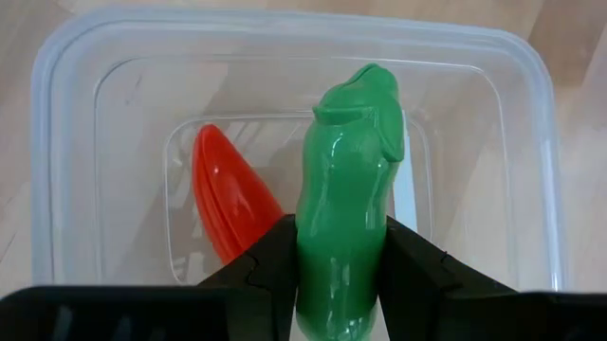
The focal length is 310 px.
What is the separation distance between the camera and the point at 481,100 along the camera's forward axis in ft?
0.577

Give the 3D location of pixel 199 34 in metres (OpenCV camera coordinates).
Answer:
(-0.050, -0.065, 0.142)

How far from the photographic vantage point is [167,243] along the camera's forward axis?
0.440 feet

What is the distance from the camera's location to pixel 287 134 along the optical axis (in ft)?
0.485

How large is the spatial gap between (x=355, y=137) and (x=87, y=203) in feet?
0.386

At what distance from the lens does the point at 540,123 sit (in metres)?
0.185

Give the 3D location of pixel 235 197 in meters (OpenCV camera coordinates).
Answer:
(-0.027, 0.009, 0.116)

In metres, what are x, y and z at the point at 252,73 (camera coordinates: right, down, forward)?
(-0.026, -0.048, 0.146)

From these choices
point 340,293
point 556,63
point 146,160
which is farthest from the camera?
point 556,63

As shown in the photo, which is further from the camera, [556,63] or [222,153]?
[556,63]

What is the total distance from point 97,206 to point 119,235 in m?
0.015

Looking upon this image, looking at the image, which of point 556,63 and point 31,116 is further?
point 556,63

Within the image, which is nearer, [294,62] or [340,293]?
[340,293]

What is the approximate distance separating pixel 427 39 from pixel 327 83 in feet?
0.214

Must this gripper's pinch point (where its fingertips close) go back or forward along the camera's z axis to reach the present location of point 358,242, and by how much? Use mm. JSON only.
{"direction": "back", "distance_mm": 30}

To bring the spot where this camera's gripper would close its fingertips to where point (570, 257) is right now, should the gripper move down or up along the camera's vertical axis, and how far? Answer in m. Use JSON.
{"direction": "down", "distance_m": 0.032}

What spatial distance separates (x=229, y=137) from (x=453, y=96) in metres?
0.125

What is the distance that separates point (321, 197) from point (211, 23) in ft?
0.365

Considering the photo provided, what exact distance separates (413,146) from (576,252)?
127 millimetres

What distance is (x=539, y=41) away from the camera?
18.8cm

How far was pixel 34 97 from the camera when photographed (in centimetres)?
12.5

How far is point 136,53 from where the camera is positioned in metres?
0.135

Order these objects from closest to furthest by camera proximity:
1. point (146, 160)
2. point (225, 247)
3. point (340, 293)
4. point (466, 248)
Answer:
point (340, 293)
point (225, 247)
point (146, 160)
point (466, 248)

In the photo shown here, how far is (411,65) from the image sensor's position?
166 millimetres

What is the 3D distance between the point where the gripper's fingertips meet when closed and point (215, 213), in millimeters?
44

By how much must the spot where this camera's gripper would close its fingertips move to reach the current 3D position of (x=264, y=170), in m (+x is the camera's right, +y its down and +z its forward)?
(-0.030, -0.021, 0.035)

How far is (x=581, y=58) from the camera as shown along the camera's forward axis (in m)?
0.195
